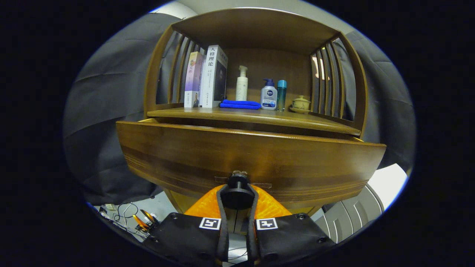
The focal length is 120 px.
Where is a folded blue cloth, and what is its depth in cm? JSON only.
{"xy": [240, 104], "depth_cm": 37.2}
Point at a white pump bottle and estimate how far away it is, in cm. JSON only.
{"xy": [242, 84], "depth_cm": 40.3}
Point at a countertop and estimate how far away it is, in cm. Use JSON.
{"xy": [259, 117], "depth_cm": 20.3}
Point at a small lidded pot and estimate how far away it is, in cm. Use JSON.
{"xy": [300, 104], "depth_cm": 40.2}
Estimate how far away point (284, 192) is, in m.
0.143
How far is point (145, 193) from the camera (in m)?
0.715
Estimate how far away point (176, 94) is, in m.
0.367
